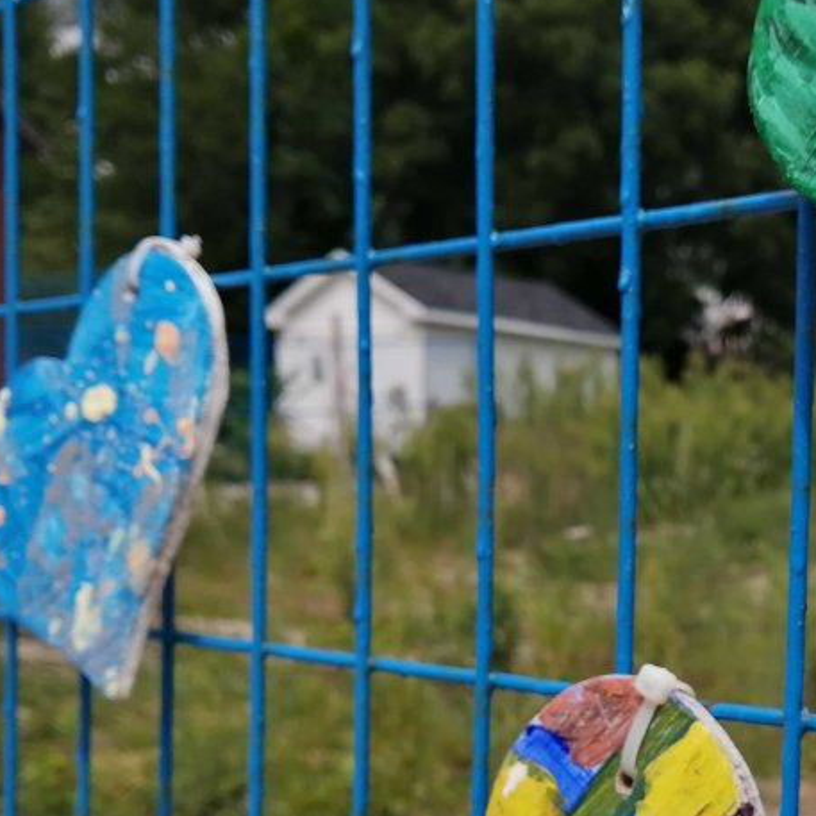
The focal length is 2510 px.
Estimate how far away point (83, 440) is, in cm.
94.3
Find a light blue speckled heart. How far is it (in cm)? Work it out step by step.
Location: (100, 461)
Opposite edges: (49, 641), (165, 243)
Size in the image = √((165 − 49)² + (641 − 243)²) = 415 px
Physical size ≈ 15.4 cm
Distance = focal length × physical size / size in the image = 2510 × 15.4 / 415 = 93.1 cm
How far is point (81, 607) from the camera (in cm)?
94.9
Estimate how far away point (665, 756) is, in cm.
72.4
